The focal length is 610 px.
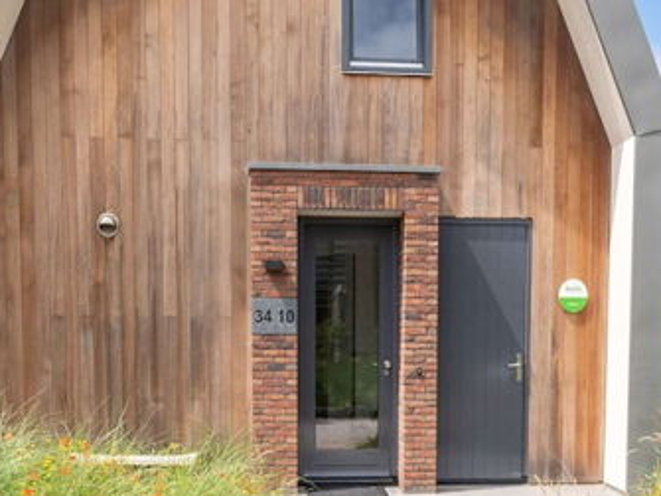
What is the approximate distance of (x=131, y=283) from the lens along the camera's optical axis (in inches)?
231

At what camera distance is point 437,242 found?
563cm

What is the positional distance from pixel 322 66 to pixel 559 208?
2669mm

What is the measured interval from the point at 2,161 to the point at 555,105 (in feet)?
17.0

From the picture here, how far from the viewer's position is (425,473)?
230 inches

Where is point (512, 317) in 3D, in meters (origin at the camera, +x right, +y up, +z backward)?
(1.77, -0.65, -5.88)

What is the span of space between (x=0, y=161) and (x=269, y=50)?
2608 mm

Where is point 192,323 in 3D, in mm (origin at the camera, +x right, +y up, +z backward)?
(-1264, -670, -5906)

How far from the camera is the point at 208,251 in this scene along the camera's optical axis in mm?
5839

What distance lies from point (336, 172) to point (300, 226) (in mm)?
644

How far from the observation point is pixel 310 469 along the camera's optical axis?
6.10 m

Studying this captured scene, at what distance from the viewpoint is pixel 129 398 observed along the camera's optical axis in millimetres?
5970

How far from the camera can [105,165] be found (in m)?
5.75

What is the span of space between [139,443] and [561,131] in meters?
4.92

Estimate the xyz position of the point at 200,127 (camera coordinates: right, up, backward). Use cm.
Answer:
(-120, 114, -571)

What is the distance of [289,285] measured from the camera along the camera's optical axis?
18.6 feet

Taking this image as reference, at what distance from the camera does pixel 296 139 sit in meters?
5.71

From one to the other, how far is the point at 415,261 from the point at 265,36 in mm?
2526
